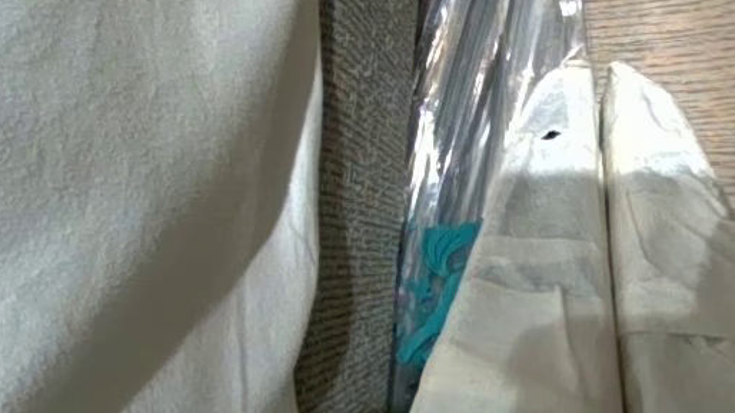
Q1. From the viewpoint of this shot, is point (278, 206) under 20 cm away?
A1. No.

